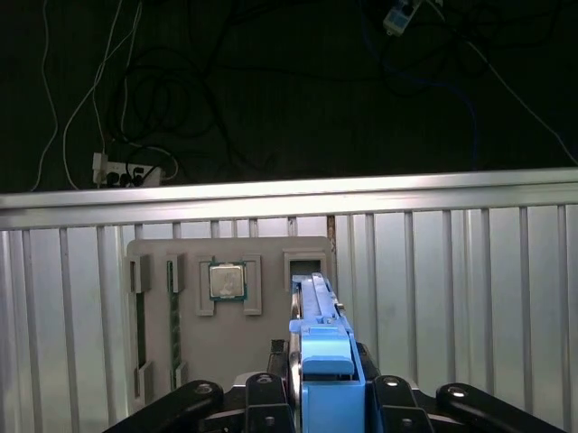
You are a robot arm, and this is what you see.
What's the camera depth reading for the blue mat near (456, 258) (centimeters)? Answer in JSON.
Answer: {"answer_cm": null}
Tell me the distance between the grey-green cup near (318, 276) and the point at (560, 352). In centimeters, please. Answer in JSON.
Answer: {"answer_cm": null}
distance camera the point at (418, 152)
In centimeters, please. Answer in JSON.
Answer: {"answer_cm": 120.0}
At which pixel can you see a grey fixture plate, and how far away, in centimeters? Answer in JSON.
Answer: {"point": [227, 346], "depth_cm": 36.0}
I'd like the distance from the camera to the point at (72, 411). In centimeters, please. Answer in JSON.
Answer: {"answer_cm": 37.0}
